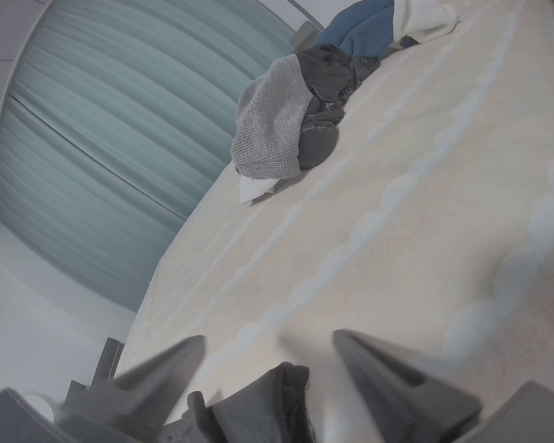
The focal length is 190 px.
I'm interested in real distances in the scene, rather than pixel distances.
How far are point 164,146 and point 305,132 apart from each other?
140.3 centimetres

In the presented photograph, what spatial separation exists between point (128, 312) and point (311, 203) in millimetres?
2723

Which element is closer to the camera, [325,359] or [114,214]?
[325,359]

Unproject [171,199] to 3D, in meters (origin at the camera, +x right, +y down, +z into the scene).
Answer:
(-0.856, -0.193, 1.405)

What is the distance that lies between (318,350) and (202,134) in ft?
4.80

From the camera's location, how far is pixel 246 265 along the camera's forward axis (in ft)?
0.65

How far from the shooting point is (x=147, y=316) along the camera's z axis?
1.673ft

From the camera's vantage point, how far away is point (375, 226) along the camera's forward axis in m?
0.11

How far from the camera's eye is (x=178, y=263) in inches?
20.96

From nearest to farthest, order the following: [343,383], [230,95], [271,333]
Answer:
[343,383] → [271,333] → [230,95]

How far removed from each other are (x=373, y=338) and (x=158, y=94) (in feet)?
5.23

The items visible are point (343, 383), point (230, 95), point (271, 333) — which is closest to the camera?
point (343, 383)

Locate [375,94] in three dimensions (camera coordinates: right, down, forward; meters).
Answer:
(0.127, -0.164, 0.203)

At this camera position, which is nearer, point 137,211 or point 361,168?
point 361,168

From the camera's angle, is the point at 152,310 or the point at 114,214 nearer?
the point at 152,310

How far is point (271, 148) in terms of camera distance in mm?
198

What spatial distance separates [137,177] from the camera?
125.9 centimetres

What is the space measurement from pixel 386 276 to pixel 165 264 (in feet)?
3.10

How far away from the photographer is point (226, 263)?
243 mm

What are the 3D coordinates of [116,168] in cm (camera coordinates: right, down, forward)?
(-125.3, -44.8, 117.7)

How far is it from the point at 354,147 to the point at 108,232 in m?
2.06

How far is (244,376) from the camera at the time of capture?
4.15 inches

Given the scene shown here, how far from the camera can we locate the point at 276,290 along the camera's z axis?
0.14 m
